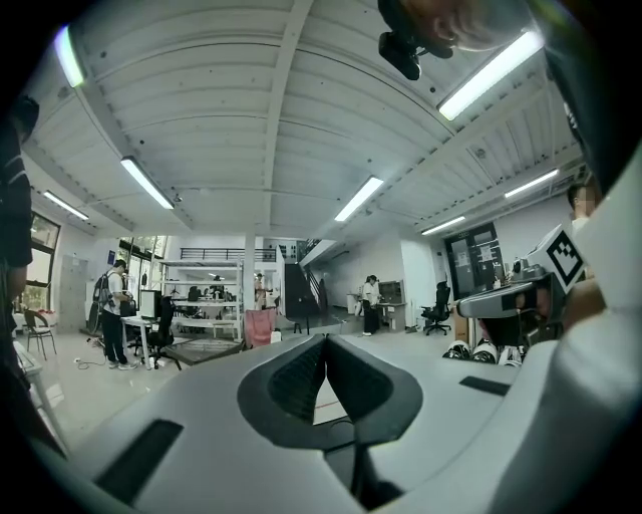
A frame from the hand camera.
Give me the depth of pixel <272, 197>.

Approximately 255.1 cm

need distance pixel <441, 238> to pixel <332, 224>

Approximately 405.2 cm

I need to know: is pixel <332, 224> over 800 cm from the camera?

Nope

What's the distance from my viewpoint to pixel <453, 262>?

Approximately 437.5 cm

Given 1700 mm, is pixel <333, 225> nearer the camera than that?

Nope

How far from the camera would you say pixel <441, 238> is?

Approximately 463.2 cm

